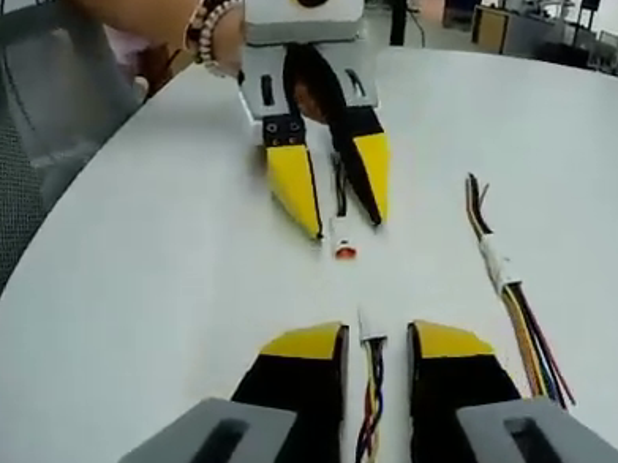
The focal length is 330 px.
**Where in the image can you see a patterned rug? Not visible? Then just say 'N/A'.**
N/A

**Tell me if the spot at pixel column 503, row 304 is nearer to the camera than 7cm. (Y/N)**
N.

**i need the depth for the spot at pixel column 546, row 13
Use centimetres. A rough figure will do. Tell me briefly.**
The depth of the spot at pixel column 546, row 13 is 328cm.

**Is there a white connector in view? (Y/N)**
Y.

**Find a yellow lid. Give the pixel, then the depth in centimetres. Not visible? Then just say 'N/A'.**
N/A

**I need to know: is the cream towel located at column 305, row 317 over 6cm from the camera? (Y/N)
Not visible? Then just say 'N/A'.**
N/A

